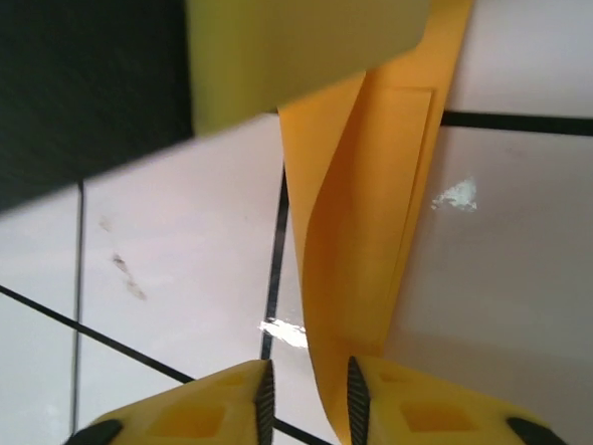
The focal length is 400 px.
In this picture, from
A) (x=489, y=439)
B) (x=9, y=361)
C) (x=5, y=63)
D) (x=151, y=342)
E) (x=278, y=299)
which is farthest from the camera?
(x=9, y=361)

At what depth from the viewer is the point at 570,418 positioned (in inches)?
3.49

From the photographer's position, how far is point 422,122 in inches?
3.88

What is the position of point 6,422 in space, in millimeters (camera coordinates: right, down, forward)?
(-161, 111, 219)

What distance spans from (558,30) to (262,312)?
107mm

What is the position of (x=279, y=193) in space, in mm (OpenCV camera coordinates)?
(-5, -9, 123)

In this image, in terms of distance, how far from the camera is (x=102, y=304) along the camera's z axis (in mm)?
170

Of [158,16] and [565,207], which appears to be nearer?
[158,16]

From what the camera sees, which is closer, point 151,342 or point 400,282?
point 400,282

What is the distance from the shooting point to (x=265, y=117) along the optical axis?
122mm

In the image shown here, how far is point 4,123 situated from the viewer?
2.9 centimetres

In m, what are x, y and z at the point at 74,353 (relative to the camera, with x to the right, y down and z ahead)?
(-0.103, 0.061, 0.182)

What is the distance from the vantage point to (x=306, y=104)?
0.105m

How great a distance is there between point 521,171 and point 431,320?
0.043 meters

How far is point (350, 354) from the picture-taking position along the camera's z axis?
0.358ft

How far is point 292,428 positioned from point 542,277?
3.42 inches

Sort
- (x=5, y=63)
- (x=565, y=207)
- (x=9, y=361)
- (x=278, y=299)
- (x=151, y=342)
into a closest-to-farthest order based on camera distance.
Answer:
(x=5, y=63) → (x=565, y=207) → (x=278, y=299) → (x=151, y=342) → (x=9, y=361)

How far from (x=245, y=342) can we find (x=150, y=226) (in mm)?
58

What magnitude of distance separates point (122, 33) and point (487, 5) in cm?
9.3

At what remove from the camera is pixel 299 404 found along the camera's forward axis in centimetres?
12.4

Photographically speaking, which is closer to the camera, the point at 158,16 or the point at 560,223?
the point at 158,16

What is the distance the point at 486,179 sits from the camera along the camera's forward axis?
0.094m

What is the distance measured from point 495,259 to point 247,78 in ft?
0.276
